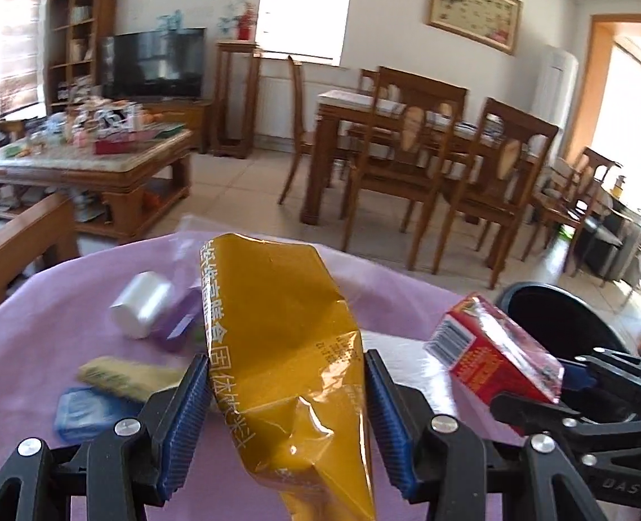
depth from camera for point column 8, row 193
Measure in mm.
Approximately 1553 millimeters.
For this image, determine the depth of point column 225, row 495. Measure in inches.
I'd estimate 7.3 inches.
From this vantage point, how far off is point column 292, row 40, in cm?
That's 293.9 centimeters.
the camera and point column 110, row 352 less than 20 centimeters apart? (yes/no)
no
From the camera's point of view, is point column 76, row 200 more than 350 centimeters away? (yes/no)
no
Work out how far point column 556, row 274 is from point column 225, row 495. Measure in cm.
My estimate is 286.7 centimeters.
